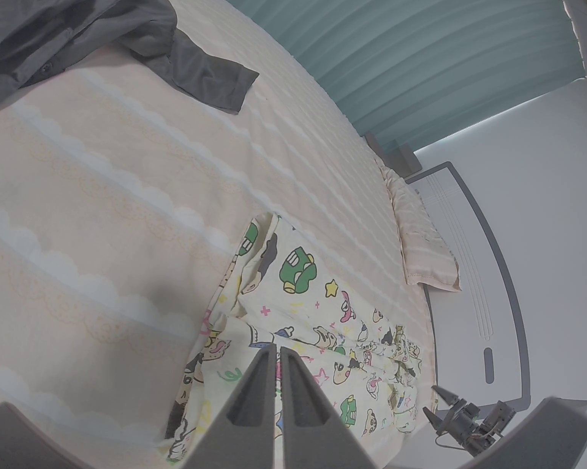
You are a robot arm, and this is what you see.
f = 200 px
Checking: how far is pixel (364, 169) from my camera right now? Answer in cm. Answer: Somewhere near 76.8 cm.
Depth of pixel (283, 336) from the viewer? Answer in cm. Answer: 16.0 cm or so.
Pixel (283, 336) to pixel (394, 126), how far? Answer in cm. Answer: About 177.3 cm, straight-line.
